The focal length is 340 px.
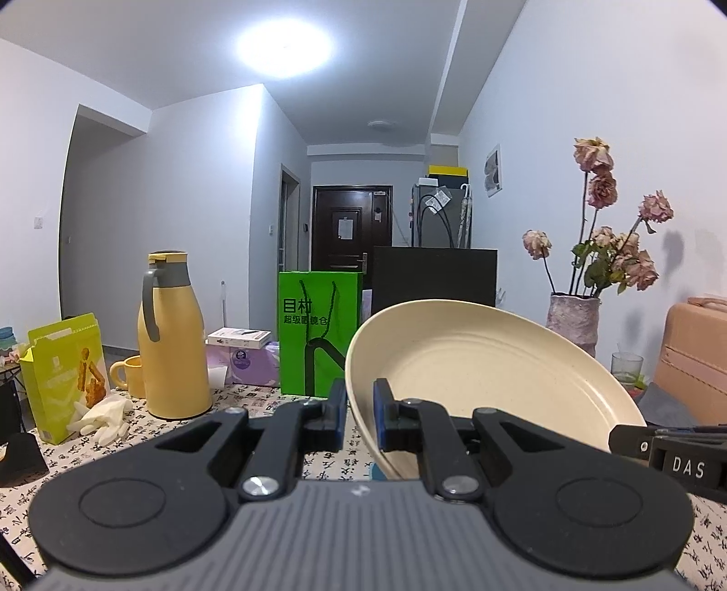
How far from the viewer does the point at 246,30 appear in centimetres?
194.2

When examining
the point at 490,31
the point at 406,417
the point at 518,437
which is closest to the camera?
the point at 518,437

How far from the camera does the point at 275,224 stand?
3694mm

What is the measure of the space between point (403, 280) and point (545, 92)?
5.102ft

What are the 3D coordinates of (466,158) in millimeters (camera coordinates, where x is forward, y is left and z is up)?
(3462, -1141, 1525)

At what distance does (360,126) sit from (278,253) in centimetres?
199.1

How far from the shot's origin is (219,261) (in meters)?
3.031

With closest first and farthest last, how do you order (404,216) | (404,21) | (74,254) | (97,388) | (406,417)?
(406,417) → (97,388) → (404,21) → (74,254) → (404,216)

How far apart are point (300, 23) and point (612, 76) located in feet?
7.108

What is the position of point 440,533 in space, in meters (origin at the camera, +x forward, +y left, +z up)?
(0.045, -0.013, -0.039)

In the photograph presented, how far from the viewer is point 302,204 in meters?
4.642

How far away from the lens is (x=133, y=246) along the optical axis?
3030 mm

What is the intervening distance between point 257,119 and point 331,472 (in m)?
3.277

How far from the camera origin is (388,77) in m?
2.830

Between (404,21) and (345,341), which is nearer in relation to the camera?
(345,341)

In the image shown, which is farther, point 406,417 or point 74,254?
point 74,254

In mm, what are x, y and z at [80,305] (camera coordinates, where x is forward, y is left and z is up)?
(3102, 3450, -99)

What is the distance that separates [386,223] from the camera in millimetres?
5048

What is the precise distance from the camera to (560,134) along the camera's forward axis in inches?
52.91

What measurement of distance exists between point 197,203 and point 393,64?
7.439ft

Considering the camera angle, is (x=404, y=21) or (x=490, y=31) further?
(x=404, y=21)

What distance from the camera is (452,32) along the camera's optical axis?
6.532 ft

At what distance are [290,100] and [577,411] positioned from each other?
395.7 cm
